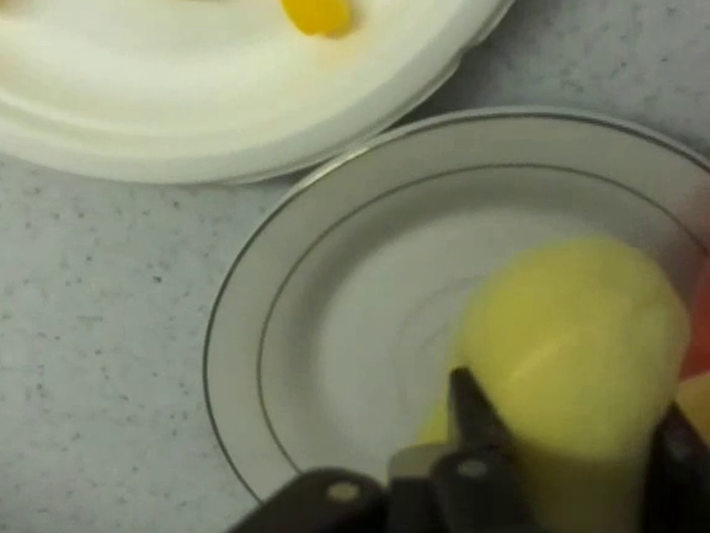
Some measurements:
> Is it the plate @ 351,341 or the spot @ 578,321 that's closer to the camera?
the spot @ 578,321
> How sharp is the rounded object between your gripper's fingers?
It looks soft and blurry rather than sharply focused.
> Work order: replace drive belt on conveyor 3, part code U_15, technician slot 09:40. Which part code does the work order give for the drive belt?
U_15
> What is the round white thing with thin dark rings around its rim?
It is a plate.
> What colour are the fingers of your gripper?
Black or very dark
